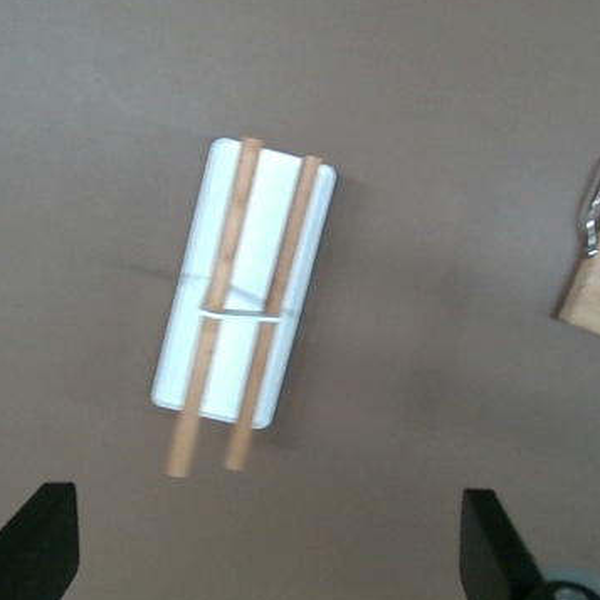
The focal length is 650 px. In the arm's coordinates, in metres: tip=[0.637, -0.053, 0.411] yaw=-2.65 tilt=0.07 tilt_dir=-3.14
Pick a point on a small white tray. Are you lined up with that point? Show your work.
Small white tray: pixel (278, 170)
Spot straight below the gripper: (270, 313)
Offset right in the picture ~ 0.010 m
Offset up in the picture ~ 0.107 m
Picture right, in the arm's axes = (cos(yaw), sin(yaw)) = (cos(-2.65), sin(-2.65)) = (-0.882, -0.472)
Picture up, in the arm's axes = (-sin(yaw), cos(yaw)) = (0.472, -0.882)
Move = offset right * picture right + offset up * picture up = 0.010 * (-0.882, -0.472) + 0.107 * (0.472, -0.882) = (0.042, -0.099) m
Target = tip + move = (0.637, -0.053) + (0.042, -0.099) = (0.679, -0.152) m
Length of the move = sqrt(0.042**2 + (-0.099)**2) = 0.108 m
Lined up (within 0.02 m)? 0.108 >= 0.02, so no
